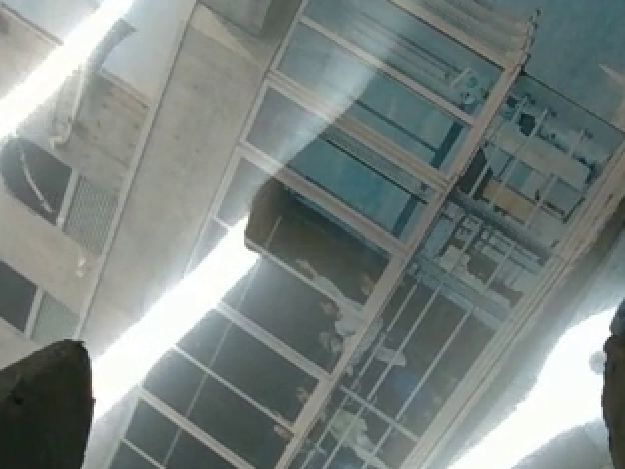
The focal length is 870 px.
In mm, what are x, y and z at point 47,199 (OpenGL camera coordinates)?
(-58, 8, -195)

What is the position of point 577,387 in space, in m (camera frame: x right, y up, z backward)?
(0.048, -0.028, -0.155)

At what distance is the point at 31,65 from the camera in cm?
18.1

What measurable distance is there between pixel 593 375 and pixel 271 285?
6.5 cm

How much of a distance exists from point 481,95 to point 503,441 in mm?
69

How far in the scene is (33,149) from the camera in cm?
19.0

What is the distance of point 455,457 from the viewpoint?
0.174 m

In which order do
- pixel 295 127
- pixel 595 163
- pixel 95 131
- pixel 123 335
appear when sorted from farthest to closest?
pixel 123 335
pixel 95 131
pixel 295 127
pixel 595 163

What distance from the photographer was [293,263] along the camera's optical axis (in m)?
0.172

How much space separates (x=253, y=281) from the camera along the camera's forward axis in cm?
17.9

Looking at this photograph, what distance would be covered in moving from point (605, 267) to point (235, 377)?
0.085 meters

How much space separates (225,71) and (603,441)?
97 mm

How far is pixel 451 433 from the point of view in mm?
172

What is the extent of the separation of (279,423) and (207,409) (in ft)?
0.060

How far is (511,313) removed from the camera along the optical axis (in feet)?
0.509

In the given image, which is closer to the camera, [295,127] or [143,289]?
[295,127]

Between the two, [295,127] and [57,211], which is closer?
[295,127]

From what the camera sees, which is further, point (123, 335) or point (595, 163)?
point (123, 335)

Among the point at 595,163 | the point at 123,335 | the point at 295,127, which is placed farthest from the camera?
the point at 123,335

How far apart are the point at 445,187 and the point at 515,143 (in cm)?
1.5

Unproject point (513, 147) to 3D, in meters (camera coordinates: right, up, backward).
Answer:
(0.033, 0.014, -0.142)

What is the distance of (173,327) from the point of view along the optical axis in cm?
19.4

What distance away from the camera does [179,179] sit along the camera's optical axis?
17.6 cm
